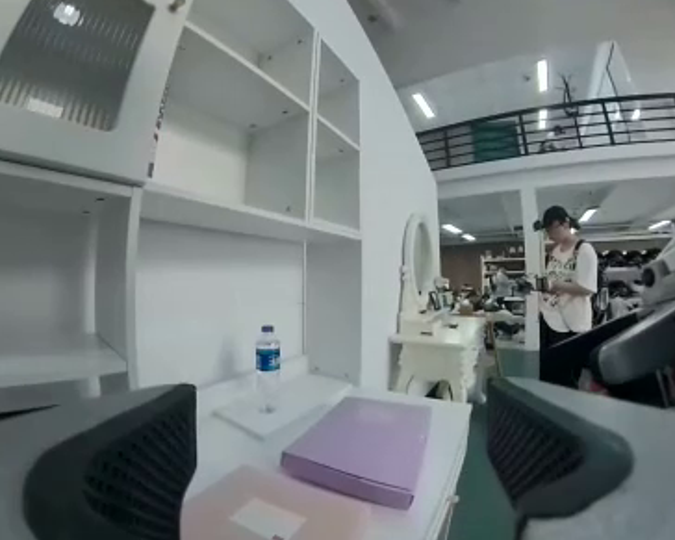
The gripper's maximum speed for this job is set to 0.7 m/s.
How far does the surface at (x=310, y=138) lie from the point of view of this shot? Roughly is fine.
Answer:
Relative to the camera, the surface at (x=310, y=138) sits at a depth of 0.69 m.
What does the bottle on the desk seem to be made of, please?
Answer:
It seems to be made of clear plastic.
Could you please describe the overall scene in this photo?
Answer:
A gripper's two dark jaws frame a white desk with shelving above it, where a bottle and a couple of flat pastel-coloured items rest. In the background, a person in a cap and a light top stands in a large indoor space. There is also a white dressing table with a mirror, and an upper level with a dark railing.
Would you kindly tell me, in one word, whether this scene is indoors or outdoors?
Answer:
Indoors
Where along the depth axis is the surface at (x=514, y=23), counting from the camera? Roughly is fine.
Answer:
The range from the camera to the surface at (x=514, y=23) is 2.98 m.
Compared with the surface at (x=267, y=411), is the surface at (x=355, y=288) closer to the camera?
Answer:
no
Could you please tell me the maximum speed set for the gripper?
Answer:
The gripper's maximum speed is set to 0.7 m/s.
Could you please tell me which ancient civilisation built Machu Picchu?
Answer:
Machu Picchu was built by the Inca civilisation.
the railed mezzanine at pixel (x=592, y=128) further than 2 m from cam
Answer:
yes
